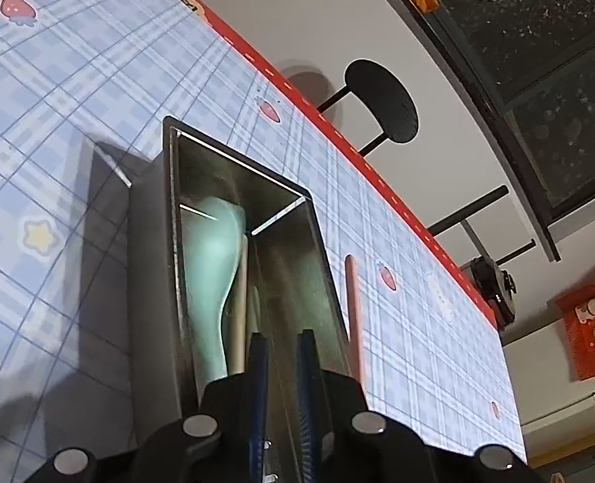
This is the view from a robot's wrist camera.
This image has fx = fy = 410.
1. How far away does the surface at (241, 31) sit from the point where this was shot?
40.8 inches
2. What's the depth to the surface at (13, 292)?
4.6 inches
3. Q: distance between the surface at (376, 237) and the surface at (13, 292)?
13.0 inches
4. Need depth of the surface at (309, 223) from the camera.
8.6 inches
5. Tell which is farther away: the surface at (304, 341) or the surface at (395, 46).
The surface at (395, 46)
